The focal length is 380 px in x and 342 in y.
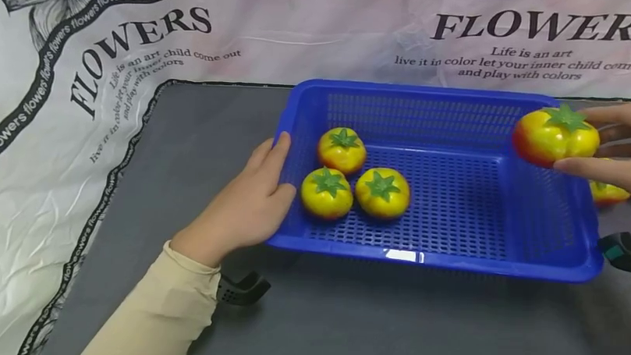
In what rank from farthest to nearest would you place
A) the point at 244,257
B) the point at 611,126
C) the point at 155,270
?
the point at 244,257 > the point at 611,126 > the point at 155,270

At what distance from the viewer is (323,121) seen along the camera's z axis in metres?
0.546

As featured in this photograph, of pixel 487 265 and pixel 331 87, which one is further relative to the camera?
pixel 331 87

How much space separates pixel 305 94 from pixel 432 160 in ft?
0.698

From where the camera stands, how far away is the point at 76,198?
465 millimetres

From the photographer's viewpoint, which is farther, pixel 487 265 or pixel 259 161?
pixel 259 161

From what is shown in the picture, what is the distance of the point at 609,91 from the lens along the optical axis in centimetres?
59.6

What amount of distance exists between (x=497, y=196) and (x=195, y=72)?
52.6cm

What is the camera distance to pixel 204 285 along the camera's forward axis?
36.0 cm

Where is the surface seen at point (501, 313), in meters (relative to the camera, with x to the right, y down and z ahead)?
(0.218, 0.176, 0.437)

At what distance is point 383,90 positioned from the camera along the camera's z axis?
0.559 meters

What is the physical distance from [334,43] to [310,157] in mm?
202

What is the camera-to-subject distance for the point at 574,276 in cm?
35.8

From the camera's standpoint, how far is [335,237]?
0.497m

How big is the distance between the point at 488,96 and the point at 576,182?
0.624 feet

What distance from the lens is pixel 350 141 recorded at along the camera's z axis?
514mm

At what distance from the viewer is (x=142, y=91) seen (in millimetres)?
624

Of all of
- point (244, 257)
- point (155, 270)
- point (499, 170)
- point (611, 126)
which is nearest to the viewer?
point (155, 270)

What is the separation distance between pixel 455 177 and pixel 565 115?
0.182 metres

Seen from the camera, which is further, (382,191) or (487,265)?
(382,191)

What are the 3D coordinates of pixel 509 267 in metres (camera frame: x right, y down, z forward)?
(0.190, 0.098, 0.366)

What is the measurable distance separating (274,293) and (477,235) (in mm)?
273

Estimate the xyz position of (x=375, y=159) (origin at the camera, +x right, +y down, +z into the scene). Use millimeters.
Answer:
(89, -30, 566)
